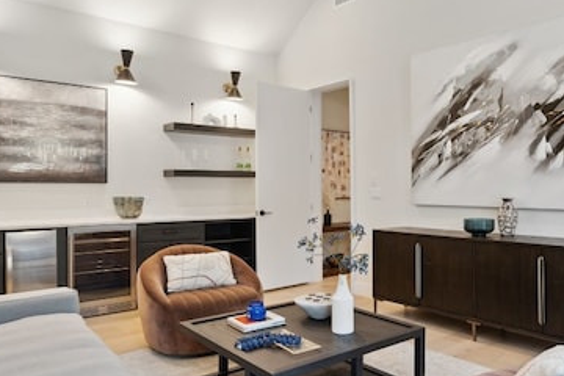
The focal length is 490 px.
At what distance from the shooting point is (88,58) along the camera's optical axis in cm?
537

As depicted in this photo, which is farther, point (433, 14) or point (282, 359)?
point (433, 14)

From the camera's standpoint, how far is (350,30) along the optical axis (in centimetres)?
533

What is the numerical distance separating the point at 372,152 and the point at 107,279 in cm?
284

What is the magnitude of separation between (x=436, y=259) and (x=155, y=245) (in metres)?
2.78

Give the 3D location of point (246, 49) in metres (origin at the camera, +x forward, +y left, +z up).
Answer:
(6.36, 0.41, 1.76)

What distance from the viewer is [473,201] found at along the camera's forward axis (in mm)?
3979

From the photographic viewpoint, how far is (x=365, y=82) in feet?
16.9

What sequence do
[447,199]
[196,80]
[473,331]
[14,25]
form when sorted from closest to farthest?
[473,331] < [447,199] < [14,25] < [196,80]

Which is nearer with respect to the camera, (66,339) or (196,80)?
(66,339)

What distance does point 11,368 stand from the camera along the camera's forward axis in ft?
7.07

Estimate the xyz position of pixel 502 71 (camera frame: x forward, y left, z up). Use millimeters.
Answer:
(3757, -1792, 952)

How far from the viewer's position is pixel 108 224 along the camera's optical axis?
4840 millimetres

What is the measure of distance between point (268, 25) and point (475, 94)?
9.76 ft

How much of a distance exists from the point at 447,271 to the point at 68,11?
447 centimetres

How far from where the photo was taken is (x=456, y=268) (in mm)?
3649

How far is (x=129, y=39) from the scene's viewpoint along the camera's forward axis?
5.62 metres

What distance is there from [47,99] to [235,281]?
273 centimetres

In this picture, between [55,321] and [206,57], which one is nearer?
[55,321]

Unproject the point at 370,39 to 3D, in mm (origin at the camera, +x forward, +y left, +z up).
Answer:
(5077, -948, 1563)

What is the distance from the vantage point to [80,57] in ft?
17.5

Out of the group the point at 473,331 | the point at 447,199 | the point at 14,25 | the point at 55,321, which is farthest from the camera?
the point at 14,25

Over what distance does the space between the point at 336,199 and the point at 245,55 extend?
2.34 metres
